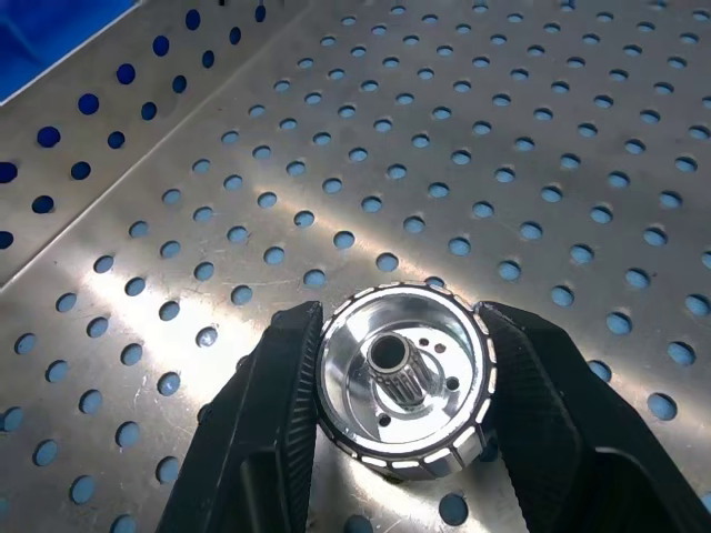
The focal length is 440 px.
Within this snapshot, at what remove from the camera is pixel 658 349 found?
4.68 inches

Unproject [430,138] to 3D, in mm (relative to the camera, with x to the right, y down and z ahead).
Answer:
(29, -47, 160)

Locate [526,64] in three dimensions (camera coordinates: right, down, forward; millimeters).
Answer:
(70, -81, 174)

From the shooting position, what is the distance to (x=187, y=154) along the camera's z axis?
16.6 centimetres

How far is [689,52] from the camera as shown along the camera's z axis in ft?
0.561

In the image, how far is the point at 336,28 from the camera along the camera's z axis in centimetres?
19.4

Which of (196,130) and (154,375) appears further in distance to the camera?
(196,130)

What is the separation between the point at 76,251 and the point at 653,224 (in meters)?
0.190

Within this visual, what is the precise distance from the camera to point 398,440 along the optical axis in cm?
9.0

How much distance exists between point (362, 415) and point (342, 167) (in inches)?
3.68

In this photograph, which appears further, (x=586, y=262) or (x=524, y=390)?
(x=586, y=262)

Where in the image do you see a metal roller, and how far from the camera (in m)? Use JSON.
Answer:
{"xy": [402, 378], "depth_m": 0.086}

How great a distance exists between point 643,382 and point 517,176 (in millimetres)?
74

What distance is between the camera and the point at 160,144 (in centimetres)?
17.0

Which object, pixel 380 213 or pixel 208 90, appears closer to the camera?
pixel 380 213

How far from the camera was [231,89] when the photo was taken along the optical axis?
18.1cm

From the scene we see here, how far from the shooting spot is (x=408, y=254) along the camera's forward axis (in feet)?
0.454

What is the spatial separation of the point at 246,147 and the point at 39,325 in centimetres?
9.1
